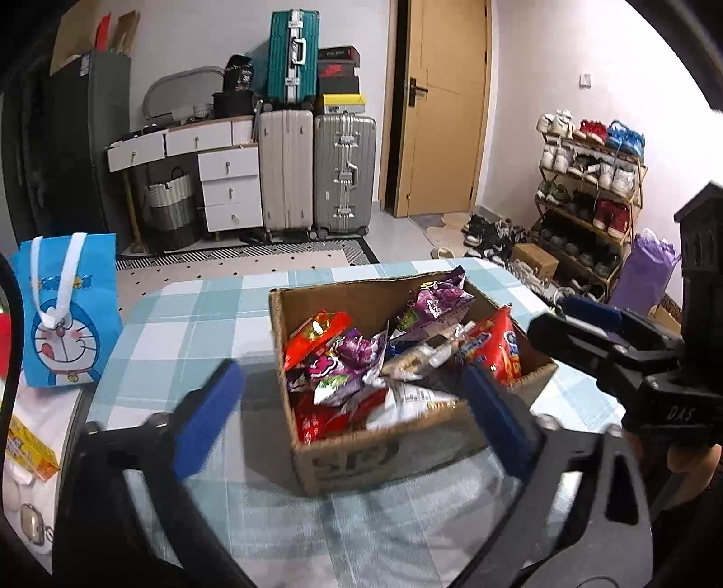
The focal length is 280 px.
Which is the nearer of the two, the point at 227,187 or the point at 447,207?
the point at 227,187

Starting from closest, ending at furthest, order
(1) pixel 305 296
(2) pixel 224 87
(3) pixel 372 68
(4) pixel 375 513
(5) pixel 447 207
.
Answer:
(4) pixel 375 513 < (1) pixel 305 296 < (2) pixel 224 87 < (3) pixel 372 68 < (5) pixel 447 207

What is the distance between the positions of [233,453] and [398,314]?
269 mm

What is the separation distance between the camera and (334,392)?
239 millimetres

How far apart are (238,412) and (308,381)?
125 mm

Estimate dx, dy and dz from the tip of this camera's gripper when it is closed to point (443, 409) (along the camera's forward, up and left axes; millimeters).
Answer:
(59, -60, -67)

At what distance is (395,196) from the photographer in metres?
2.800

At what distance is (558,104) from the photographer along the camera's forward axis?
1.702m

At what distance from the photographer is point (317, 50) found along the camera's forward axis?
150.1 centimetres

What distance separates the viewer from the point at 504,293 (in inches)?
22.29

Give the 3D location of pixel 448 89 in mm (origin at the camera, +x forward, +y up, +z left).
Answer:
(2349, 2097, -999)

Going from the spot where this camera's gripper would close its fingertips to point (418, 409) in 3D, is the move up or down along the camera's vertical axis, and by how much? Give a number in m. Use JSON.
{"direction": "down", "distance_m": 0.063}

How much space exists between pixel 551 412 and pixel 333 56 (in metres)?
2.489

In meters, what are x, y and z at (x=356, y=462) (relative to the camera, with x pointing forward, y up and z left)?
(0.185, -0.138, -0.001)

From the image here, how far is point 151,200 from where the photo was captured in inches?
63.19

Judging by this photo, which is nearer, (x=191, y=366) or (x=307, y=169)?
(x=191, y=366)

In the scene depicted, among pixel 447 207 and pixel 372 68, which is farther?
pixel 447 207

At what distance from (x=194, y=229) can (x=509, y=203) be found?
318.2 cm

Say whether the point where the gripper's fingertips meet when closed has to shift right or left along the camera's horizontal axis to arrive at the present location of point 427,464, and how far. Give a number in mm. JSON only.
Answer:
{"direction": "right", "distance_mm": 74}

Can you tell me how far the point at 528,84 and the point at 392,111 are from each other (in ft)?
5.294

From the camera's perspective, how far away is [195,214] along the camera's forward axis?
191.5 centimetres

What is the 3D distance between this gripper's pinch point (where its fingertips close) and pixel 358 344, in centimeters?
14.5

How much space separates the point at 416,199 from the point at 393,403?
2.922 metres

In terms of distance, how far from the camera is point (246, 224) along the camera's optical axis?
1942mm

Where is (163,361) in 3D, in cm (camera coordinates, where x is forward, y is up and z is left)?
(34.7, -11.8, 29.6)

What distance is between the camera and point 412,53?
2.039 meters

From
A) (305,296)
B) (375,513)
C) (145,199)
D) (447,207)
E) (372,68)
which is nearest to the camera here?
(375,513)
